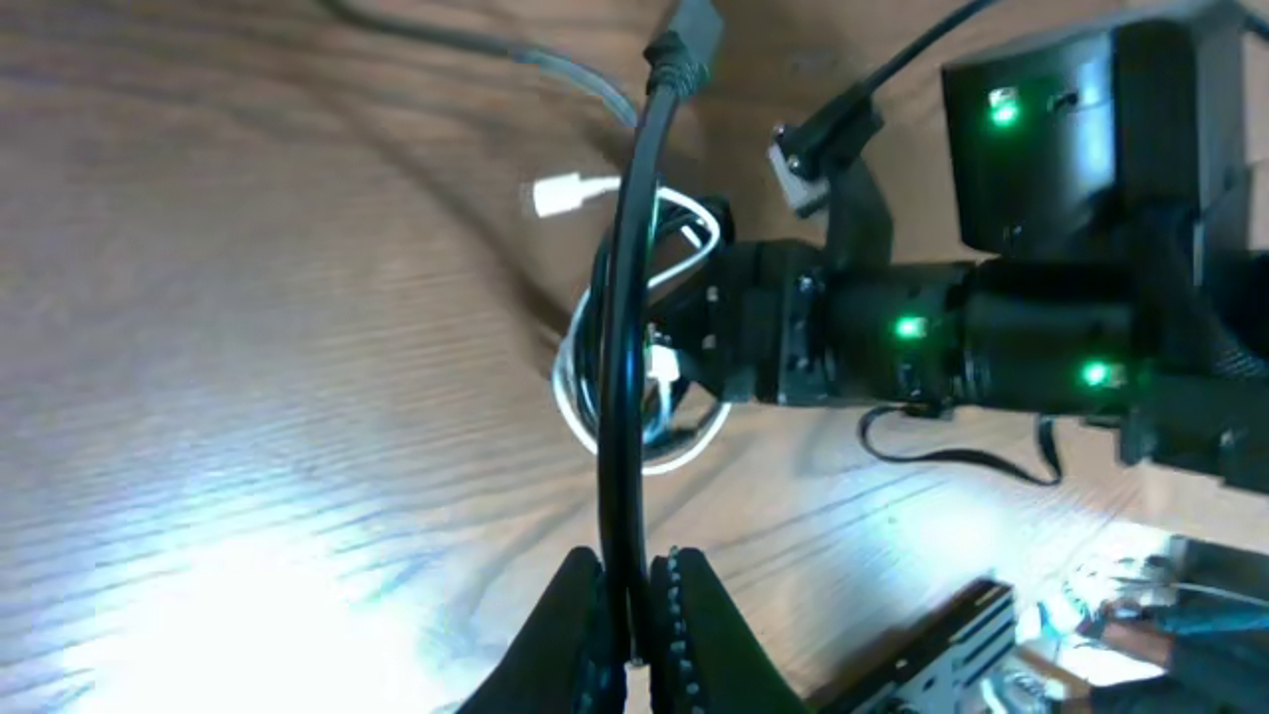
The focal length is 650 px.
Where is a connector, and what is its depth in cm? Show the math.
Pixel: (681, 52)
Opposite edges: (655, 39), (711, 56)
Apparent size = √((711 - 655)² + (56 - 39)²) = 59 px
Physical size ≈ 1.2 cm
Distance = focal length · physical size / apparent size = 650 · 1.2 / 59 = 13.2 cm
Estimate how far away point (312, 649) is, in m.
0.26
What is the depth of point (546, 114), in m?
0.31
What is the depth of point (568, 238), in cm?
32.0
